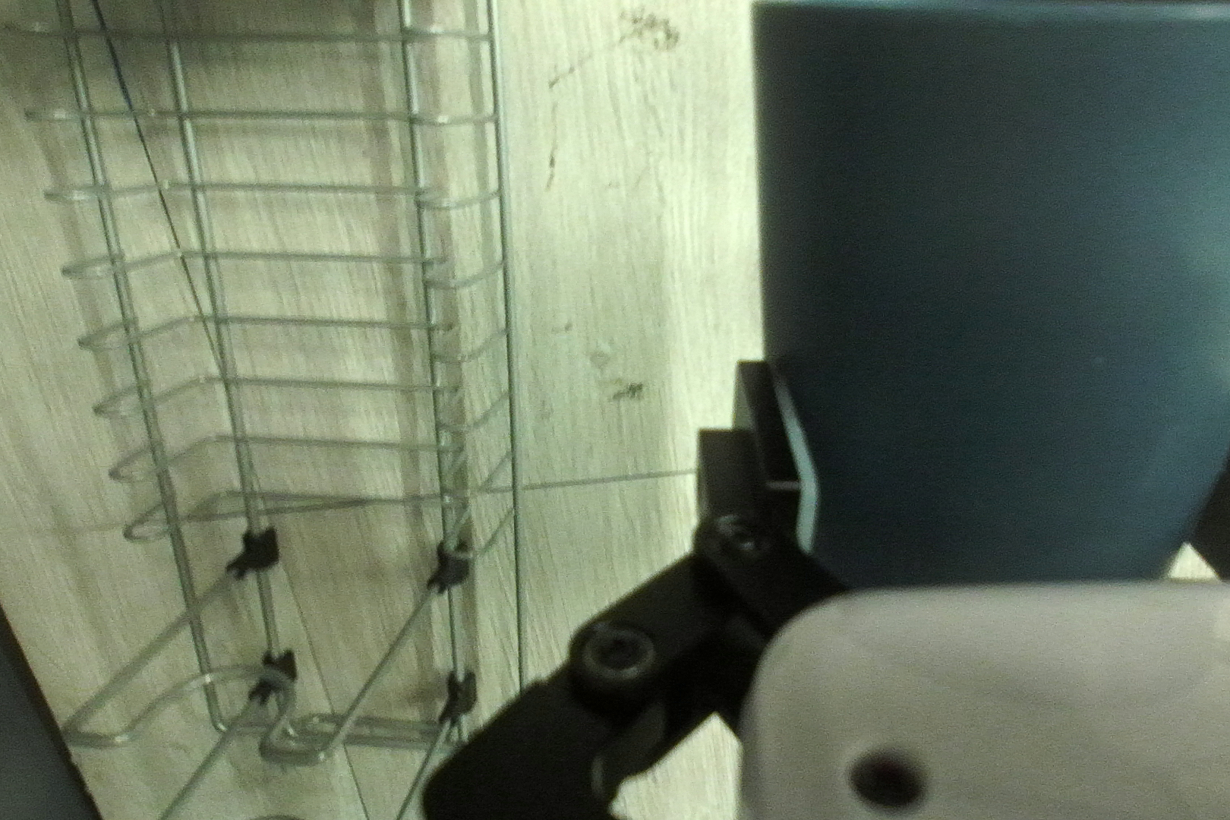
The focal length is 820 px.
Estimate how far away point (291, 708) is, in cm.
41.3
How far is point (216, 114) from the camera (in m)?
0.31
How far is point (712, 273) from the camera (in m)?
0.32
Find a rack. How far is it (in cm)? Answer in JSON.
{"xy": [306, 357], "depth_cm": 34.5}
